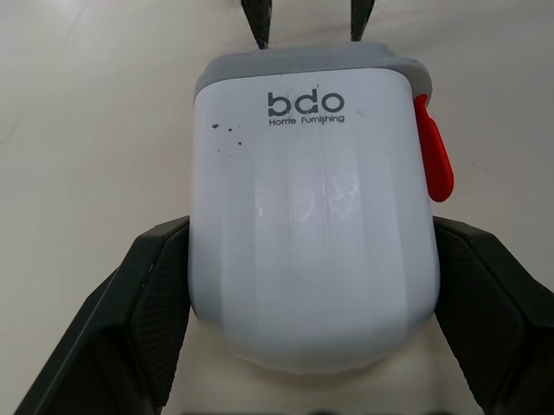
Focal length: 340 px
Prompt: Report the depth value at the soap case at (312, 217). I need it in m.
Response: ~0.076m

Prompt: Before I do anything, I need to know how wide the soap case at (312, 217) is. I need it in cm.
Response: ~5.7cm

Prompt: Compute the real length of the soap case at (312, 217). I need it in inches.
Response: ~3.2in

